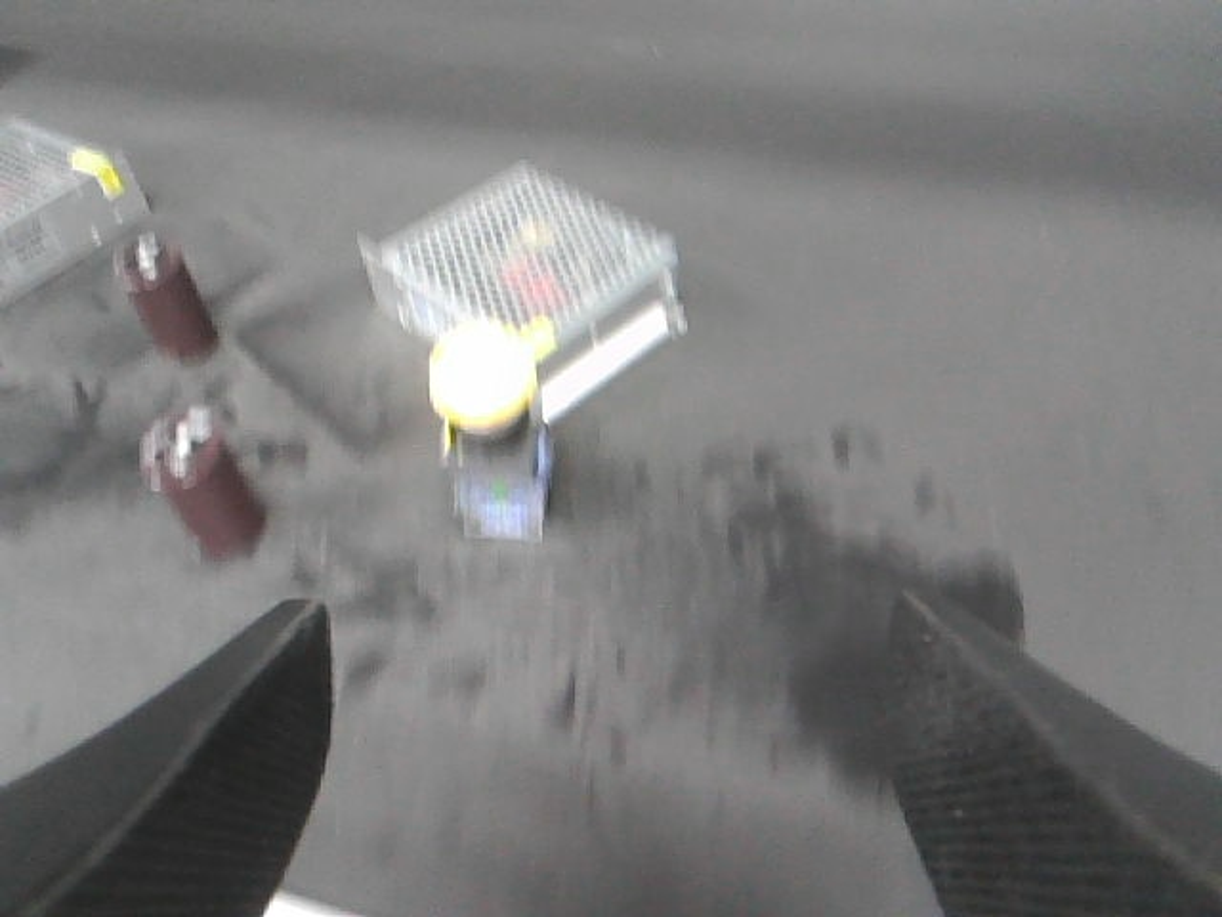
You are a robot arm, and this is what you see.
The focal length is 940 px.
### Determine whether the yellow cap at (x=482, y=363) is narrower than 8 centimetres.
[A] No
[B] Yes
B

